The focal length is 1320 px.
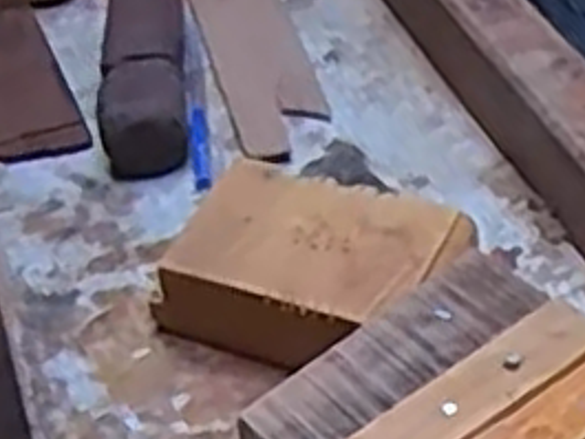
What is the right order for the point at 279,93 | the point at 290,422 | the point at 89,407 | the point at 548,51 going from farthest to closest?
the point at 279,93 > the point at 548,51 > the point at 89,407 > the point at 290,422

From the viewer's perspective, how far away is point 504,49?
0.581m

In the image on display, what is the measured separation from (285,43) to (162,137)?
0.107m

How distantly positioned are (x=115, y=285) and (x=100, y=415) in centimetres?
7.0

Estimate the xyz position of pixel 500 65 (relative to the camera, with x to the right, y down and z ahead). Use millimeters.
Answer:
(89, -67, 581)

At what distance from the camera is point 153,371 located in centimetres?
51.9

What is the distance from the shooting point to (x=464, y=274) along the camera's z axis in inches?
18.12

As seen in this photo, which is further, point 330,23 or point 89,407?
point 330,23

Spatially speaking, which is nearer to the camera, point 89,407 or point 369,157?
point 89,407

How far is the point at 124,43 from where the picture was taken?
25.01 inches

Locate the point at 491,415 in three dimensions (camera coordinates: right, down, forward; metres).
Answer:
(0.062, 0.061, 0.414)

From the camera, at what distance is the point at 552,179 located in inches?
21.06

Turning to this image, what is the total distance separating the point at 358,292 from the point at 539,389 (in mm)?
89

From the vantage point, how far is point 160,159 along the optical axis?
0.607 m

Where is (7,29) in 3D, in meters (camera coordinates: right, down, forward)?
(-0.155, -0.103, 0.715)

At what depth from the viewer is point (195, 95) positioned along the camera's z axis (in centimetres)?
64.0

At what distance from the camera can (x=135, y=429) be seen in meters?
0.497

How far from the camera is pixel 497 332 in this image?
442 mm

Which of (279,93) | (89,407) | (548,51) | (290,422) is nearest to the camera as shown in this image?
(290,422)

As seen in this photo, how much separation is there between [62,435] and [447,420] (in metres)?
0.162

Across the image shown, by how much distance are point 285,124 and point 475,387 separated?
0.236 m

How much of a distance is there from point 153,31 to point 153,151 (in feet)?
0.247

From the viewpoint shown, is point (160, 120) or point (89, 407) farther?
point (160, 120)
